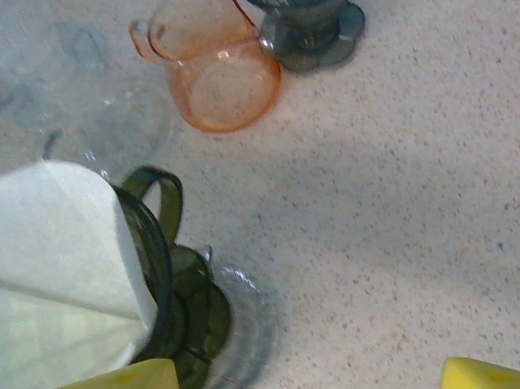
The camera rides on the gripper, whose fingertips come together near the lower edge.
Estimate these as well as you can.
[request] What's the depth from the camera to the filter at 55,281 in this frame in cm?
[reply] Approximately 17.0 cm.
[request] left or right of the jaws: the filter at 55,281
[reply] Left.
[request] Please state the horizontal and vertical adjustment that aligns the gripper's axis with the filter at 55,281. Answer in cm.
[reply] Left: 11.1 cm; down: 2.1 cm.
